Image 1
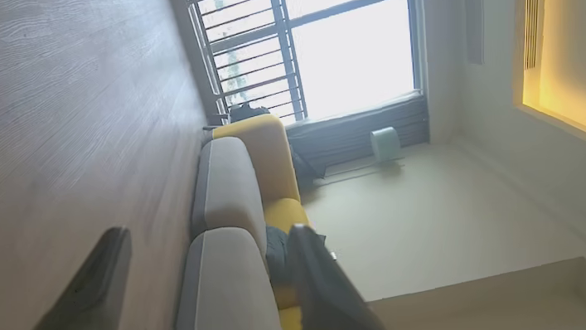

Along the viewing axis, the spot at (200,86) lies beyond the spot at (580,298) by eighty-four centimetres.
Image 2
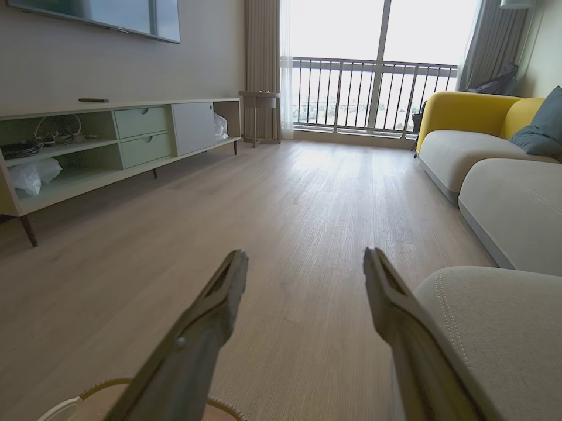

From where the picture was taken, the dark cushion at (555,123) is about one hundred thirty centimetres away.
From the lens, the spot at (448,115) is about two hundred twenty-four centimetres away.
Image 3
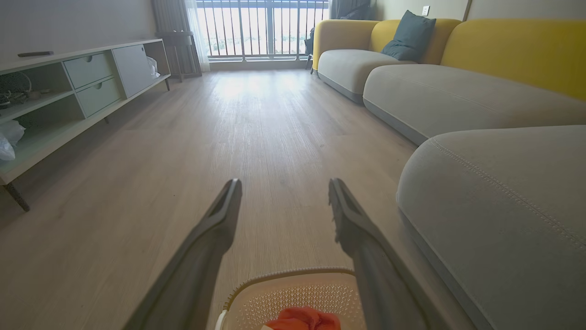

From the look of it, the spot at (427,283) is fifty-eight centimetres from the camera.
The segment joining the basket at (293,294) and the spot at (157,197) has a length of sixty-nine centimetres.
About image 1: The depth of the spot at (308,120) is three hundred eighty-five centimetres.
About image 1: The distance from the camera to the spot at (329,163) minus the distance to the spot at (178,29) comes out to seventy-eight centimetres.
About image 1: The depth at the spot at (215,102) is three hundred fifty-one centimetres.
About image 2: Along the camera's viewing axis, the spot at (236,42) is three hundred two centimetres out.
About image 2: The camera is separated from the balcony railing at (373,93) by three hundred twenty-five centimetres.
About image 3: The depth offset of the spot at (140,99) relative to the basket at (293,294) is one hundred fifty-five centimetres.
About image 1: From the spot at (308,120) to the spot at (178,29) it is one hundred forty centimetres.
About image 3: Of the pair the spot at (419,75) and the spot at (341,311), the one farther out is the spot at (419,75).
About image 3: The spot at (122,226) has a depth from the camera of seventy-five centimetres.
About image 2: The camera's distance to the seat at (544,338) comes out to thirty centimetres.
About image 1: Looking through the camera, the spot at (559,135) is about two hundred eighty centimetres away.
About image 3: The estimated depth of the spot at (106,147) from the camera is one hundred twenty-four centimetres.
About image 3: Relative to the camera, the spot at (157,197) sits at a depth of eighty-eight centimetres.
